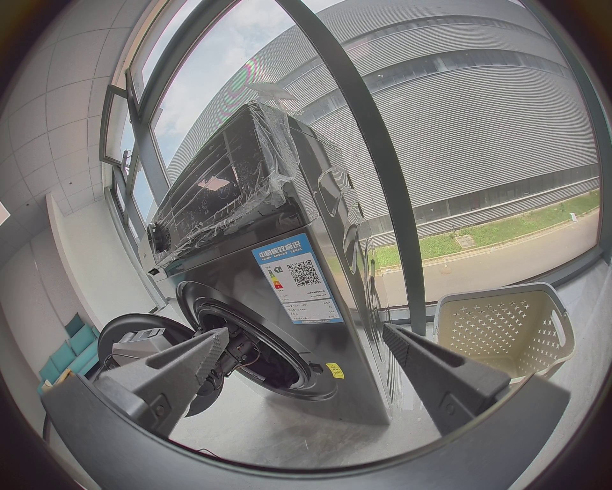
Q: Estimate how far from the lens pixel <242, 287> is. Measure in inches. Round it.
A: 9 in
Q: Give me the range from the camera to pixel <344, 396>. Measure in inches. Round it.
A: 11 in
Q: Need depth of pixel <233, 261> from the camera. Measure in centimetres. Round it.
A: 20 cm
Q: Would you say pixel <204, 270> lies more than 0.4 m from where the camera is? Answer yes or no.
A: No
